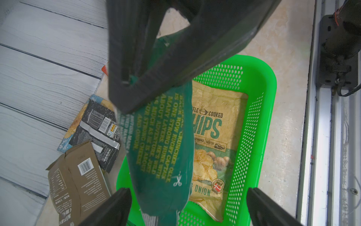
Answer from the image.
**Question:** How much deeper does point (59,66) sit in the image than point (225,175)?
a: 5 in
b: 3 in
c: 9 in
**Answer:** a: 5 in

**Question:** Say the depth of point (55,132).
a: 6 in
b: 17 in
c: 10 in
**Answer:** b: 17 in

**Question:** Camera distance of the green basket located at (269,93)?
a: 10 in
b: 19 in
**Answer:** a: 10 in

**Question:** In this picture, how far from the camera is the cream potato chips bag located at (214,137)?
a: 7 in
b: 13 in
**Answer:** b: 13 in

**Question:** What depth does the camera see point (38,149) at?
a: 27 in
b: 9 in
c: 16 in
d: 5 in
**Answer:** c: 16 in

**Question:** Depth of point (288,52) from the viewer?
a: 22 in
b: 14 in
**Answer:** b: 14 in

